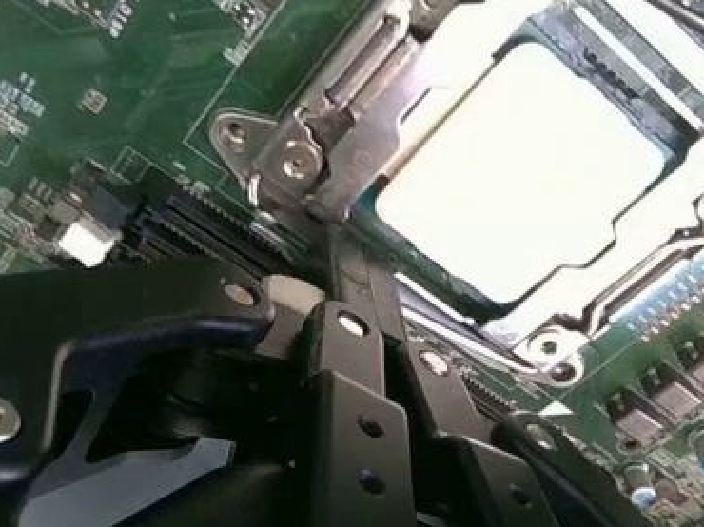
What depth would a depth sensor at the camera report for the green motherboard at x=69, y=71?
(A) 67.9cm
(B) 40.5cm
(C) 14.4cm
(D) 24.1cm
C

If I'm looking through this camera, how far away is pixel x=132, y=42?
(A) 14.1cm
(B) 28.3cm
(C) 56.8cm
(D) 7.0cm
A

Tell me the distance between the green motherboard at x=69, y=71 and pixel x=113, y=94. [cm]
0.9cm

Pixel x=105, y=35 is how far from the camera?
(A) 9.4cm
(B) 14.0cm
B

